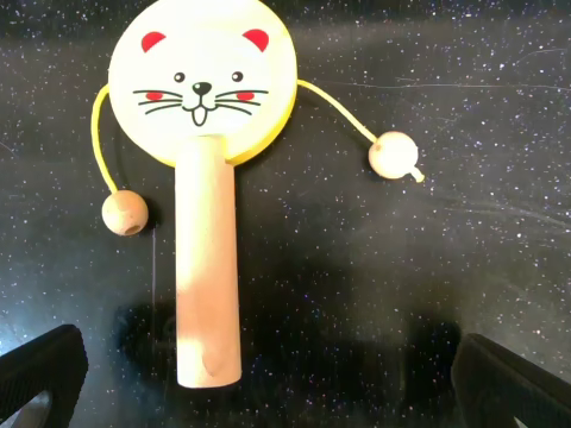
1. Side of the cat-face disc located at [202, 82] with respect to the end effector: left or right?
left
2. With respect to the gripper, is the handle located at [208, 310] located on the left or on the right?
left
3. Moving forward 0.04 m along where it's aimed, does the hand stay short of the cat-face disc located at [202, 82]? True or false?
false
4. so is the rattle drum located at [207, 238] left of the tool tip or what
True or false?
true
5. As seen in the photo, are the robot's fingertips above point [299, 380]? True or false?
true
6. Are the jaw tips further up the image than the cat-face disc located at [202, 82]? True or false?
false
